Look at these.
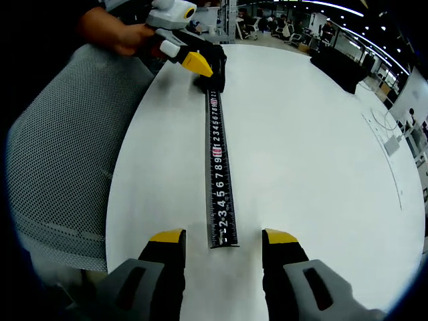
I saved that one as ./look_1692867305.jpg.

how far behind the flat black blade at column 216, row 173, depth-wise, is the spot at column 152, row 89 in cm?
roughly 11.6 cm
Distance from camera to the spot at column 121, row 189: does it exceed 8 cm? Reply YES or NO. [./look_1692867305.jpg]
YES
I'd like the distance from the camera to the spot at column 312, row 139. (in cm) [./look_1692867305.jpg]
roughly 18.5 cm
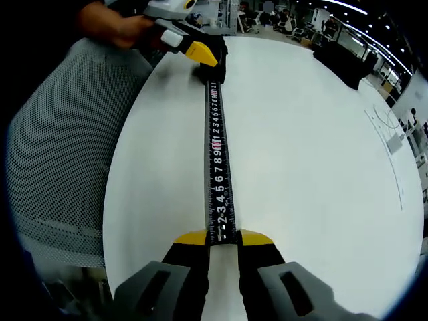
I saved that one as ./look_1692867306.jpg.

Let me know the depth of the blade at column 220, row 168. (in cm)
roughly 14.3 cm
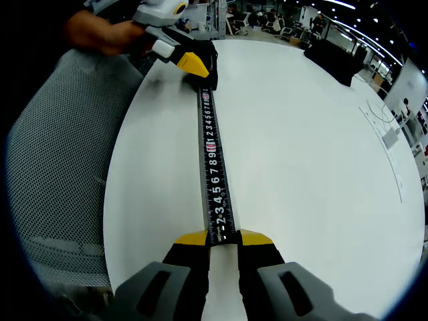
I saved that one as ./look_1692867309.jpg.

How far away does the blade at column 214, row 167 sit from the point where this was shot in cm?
roughly 14.4 cm
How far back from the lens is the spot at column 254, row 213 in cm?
roughly 13.3 cm
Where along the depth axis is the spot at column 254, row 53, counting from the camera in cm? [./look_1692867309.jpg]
roughly 33.2 cm
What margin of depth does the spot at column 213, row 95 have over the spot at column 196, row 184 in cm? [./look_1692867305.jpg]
roughly 6.3 cm
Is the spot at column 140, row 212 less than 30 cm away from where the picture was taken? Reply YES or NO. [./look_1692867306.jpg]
YES
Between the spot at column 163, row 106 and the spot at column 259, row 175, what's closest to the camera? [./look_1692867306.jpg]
the spot at column 259, row 175
